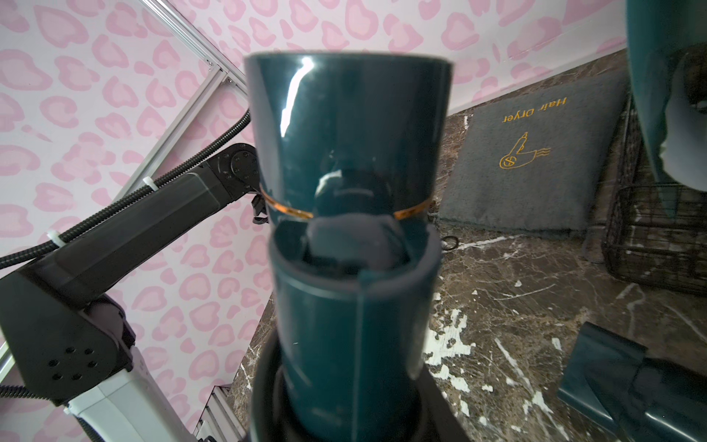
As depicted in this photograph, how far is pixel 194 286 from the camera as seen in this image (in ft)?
2.14

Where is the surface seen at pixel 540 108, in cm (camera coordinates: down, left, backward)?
(-16.8, -29.9, -39.0)

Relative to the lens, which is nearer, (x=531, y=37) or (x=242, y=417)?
(x=242, y=417)

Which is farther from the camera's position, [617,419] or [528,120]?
[528,120]

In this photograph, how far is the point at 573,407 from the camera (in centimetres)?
21.4

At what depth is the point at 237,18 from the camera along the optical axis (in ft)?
1.91

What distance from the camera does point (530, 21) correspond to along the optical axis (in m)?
0.40

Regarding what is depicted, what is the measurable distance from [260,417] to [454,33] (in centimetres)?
57.9

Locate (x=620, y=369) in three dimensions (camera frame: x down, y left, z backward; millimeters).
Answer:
(106, -207, -189)

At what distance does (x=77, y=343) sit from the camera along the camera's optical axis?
0.24 m

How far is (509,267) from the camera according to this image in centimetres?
32.7

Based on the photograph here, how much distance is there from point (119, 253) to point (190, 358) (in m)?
0.50

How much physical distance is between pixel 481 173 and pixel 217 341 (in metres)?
0.75

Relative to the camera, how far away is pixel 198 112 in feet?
2.09

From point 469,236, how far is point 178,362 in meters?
0.73

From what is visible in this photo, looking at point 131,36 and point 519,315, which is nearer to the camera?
point 519,315

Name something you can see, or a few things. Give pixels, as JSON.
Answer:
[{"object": "barrel", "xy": [344, 153]}]

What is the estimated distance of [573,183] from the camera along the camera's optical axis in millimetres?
299
